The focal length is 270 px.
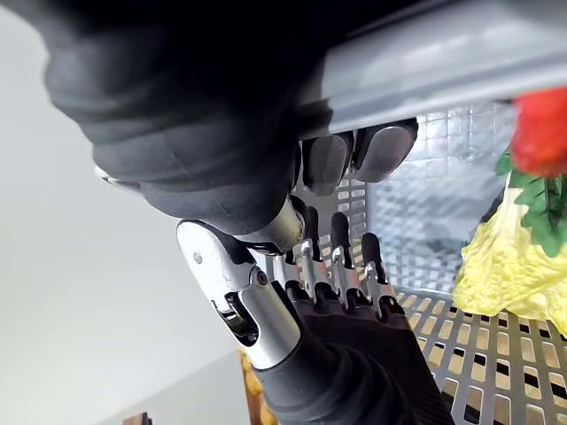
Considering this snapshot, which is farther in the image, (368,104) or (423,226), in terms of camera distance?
(423,226)

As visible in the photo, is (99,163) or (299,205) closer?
(99,163)

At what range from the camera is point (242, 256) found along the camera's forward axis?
96mm

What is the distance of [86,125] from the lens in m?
0.058

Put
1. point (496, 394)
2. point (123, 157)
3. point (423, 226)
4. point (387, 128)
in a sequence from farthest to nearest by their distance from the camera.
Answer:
1. point (423, 226)
2. point (496, 394)
3. point (387, 128)
4. point (123, 157)

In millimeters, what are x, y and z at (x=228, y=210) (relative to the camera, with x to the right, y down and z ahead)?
(-12, -3, 69)

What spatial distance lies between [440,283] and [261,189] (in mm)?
368

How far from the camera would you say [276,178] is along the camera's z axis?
0.070m

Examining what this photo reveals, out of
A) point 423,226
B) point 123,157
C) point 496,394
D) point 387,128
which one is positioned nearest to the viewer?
point 123,157

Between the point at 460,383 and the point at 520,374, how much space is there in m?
0.052

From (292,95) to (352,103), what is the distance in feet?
0.045

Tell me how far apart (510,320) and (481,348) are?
4.7 cm

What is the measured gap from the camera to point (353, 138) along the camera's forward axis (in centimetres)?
8.9

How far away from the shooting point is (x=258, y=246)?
0.319ft

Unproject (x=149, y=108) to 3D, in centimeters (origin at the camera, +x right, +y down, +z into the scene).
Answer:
(-2.3, -2.0, 4.8)

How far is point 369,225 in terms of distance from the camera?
395mm

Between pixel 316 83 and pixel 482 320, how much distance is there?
1.014 feet

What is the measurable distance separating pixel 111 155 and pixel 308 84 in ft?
0.158

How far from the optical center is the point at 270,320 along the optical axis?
10.2 cm

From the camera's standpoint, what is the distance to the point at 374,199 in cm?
38.5

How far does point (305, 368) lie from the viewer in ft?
0.344

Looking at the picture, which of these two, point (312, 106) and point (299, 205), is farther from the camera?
point (299, 205)

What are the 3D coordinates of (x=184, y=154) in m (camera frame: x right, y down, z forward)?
(-0.019, -0.014, 0.055)
